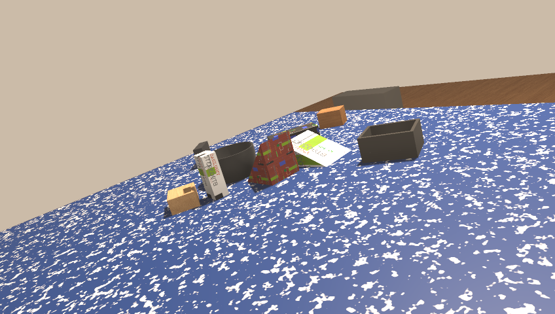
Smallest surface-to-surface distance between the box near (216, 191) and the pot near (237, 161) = 3.0 cm
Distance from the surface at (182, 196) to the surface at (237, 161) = 13.8 cm
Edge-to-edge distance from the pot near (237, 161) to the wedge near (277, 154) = 2.5 cm
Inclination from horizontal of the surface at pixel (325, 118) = 90°
